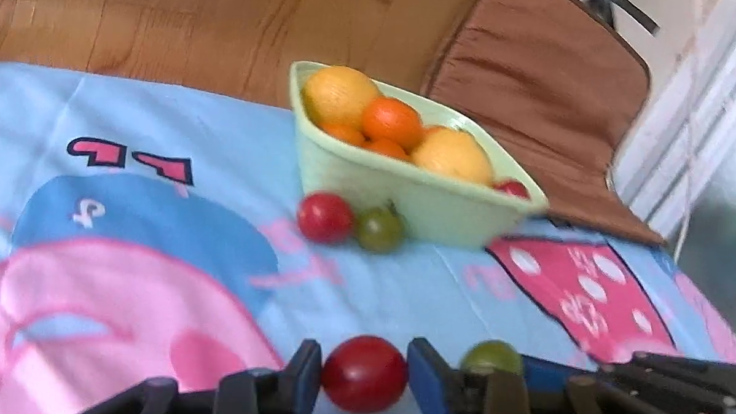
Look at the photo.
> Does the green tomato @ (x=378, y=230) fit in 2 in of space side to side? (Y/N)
Y
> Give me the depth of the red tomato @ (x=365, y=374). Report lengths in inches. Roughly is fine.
about 6 in
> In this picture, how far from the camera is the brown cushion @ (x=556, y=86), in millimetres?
about 513 mm
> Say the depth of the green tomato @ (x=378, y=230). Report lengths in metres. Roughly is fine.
about 0.25 m
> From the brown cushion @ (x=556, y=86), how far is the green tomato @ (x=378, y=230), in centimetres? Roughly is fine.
about 40 cm
